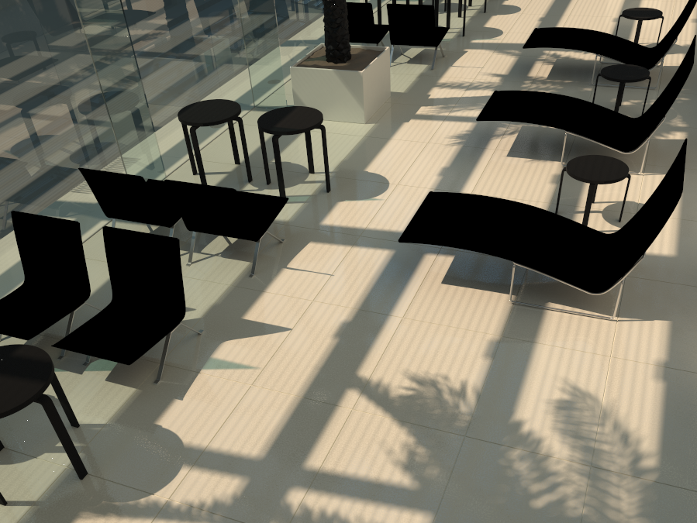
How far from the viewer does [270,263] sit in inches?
254

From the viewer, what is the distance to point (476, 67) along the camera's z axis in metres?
10.7

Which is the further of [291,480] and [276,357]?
[276,357]

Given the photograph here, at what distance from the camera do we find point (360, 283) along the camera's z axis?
606 cm

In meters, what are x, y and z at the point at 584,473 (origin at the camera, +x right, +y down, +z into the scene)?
(1.49, 1.33, 4.12)

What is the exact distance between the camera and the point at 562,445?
4322 mm

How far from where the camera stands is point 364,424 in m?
4.59

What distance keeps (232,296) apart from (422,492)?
2.71m

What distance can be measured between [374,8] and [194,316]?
9478 millimetres

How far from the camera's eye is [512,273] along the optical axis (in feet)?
19.9

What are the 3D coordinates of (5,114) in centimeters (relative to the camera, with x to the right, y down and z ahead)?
(-290, -122, 599)

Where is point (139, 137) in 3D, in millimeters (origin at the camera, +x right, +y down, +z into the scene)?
(-2120, -1234, 7178)

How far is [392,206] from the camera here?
7.23 meters

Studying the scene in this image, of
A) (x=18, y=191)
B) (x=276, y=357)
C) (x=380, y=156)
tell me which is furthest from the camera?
(x=380, y=156)

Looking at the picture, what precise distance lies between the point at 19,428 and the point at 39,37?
347cm

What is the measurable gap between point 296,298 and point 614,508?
10.2ft

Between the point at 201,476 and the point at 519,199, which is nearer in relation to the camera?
the point at 201,476

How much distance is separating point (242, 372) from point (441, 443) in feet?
5.46

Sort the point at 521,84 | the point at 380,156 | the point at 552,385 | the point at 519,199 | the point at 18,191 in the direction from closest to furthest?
1. the point at 552,385
2. the point at 18,191
3. the point at 519,199
4. the point at 380,156
5. the point at 521,84

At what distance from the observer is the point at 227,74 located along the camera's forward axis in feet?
30.0

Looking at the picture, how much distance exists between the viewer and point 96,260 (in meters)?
6.68

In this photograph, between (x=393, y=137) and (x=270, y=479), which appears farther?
(x=393, y=137)

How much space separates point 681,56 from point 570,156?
3.91 metres
